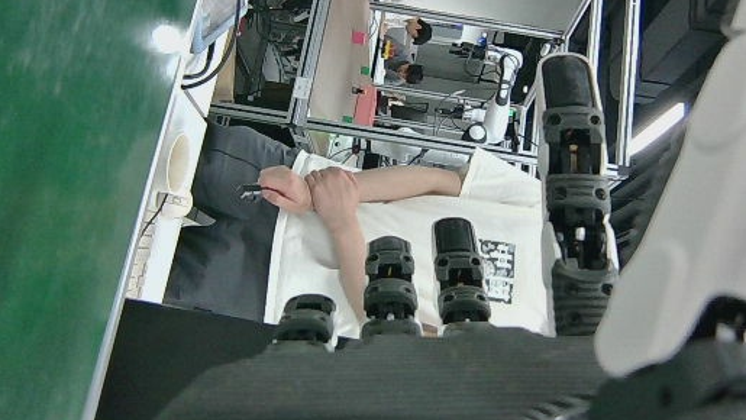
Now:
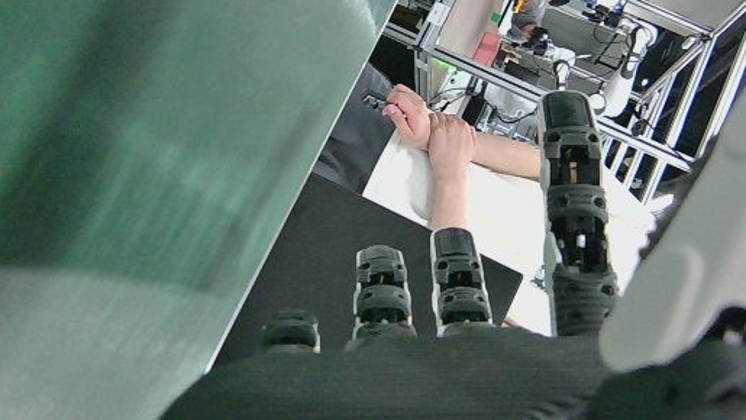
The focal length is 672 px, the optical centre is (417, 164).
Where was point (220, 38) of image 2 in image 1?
out of view
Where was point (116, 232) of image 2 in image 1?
out of view
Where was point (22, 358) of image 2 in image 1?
out of view
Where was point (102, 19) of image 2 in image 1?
out of view
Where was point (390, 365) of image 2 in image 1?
on the gripper
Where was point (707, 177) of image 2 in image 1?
on the gripper
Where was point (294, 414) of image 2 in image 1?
on the gripper
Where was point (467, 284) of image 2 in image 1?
on the gripper
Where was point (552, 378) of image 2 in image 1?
on the gripper
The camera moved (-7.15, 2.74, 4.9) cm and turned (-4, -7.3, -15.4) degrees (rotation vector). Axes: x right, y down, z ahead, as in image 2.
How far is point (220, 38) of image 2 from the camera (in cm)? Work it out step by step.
In image 1: out of view, so can't triangulate
Estimated depth ≈ 15.5 cm
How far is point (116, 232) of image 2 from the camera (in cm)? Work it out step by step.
In image 1: out of view, so can't triangulate
Estimated depth ≈ 15.1 cm
